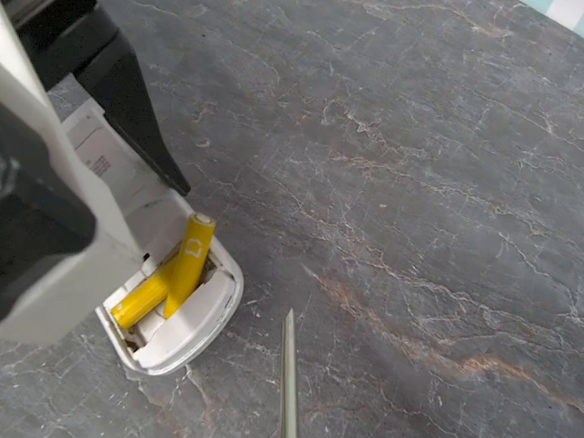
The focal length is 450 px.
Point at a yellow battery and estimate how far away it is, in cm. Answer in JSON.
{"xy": [188, 263], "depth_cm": 17.1}
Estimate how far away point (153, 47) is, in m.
0.339
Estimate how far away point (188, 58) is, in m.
0.336
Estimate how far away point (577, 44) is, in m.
0.380
